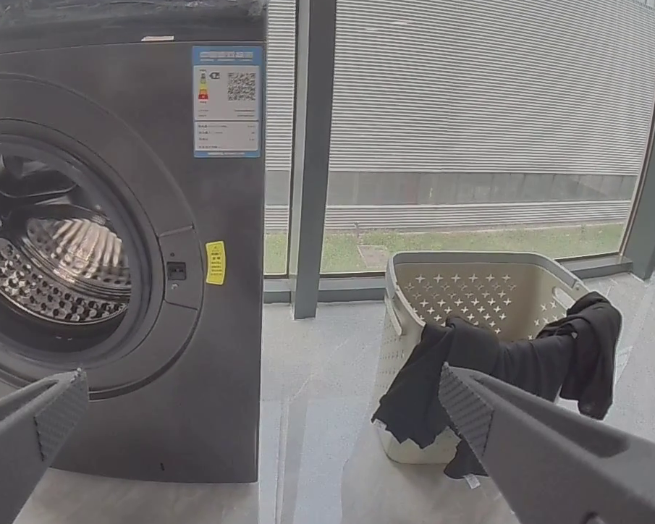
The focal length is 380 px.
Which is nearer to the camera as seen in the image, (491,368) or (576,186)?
(491,368)

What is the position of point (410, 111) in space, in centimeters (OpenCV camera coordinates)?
(24.7, -41.9, 102.5)

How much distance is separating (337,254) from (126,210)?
88.3 centimetres

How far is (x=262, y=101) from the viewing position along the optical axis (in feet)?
1.081

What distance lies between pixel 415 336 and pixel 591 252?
1.359 metres

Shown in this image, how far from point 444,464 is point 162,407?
1.806 ft

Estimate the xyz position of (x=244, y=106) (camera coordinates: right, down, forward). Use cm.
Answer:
(-7.6, -14.5, 32.7)

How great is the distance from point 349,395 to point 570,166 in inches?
43.63

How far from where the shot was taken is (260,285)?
42.9cm

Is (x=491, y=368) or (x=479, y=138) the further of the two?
(x=479, y=138)

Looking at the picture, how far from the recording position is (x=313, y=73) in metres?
0.781

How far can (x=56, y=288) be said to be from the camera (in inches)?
18.68

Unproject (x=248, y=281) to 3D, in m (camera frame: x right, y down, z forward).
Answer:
(-0.088, 0.024, 0.422)

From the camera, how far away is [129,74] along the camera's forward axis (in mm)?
286

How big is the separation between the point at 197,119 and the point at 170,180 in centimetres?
6.9

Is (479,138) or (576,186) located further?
(576,186)

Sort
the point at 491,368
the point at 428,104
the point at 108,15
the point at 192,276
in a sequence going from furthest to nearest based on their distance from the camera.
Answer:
the point at 428,104 → the point at 491,368 → the point at 192,276 → the point at 108,15

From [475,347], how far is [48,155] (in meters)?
0.584

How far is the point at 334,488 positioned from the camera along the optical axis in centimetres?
66.3

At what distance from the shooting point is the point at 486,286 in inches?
31.81

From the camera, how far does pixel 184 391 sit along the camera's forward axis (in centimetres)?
48.9

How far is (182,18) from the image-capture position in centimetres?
26.9

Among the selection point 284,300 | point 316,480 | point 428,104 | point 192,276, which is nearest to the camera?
point 192,276
